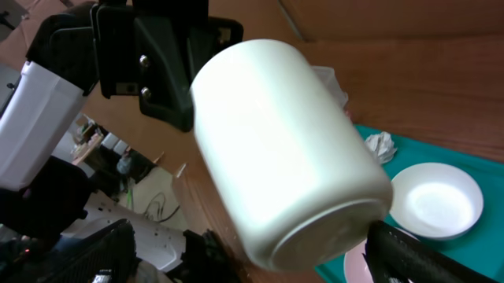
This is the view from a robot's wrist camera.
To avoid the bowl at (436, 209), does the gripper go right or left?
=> left
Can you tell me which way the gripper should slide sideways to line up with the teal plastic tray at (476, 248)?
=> right
